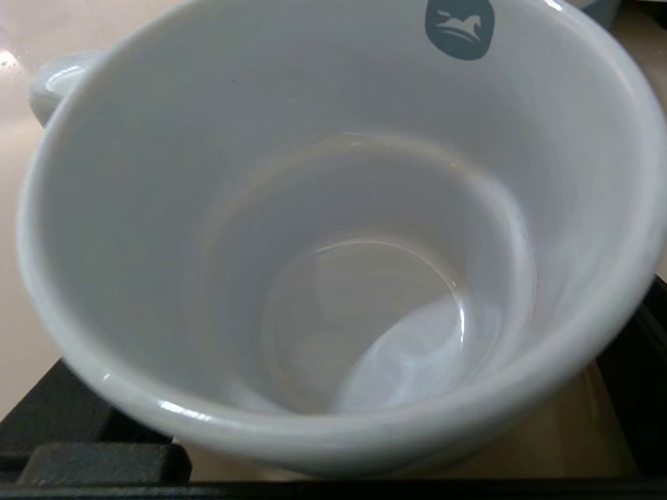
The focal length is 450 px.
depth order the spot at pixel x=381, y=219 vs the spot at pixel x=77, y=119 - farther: spot at pixel x=381, y=219
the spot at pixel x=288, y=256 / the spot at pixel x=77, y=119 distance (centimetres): 5.9
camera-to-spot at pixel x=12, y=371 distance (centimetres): 13.9
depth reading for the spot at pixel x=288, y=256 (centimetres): 12.1
